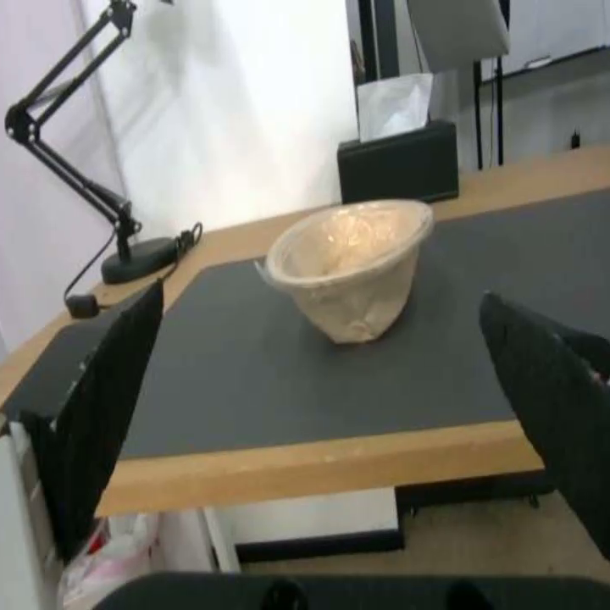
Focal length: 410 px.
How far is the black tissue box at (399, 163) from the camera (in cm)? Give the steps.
True size ~ 19.3 cm
Edges: (339, 169), (456, 159)
Apparent size = sqrt((456 - 339)**2 + (169 - 159)**2) = 117 px
Depth = focal length * true size / apparent size = 410 * 19.3 / 117 = 67.6 cm
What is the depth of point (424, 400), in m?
0.301
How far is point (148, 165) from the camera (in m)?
0.889
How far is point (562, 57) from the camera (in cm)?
238.6
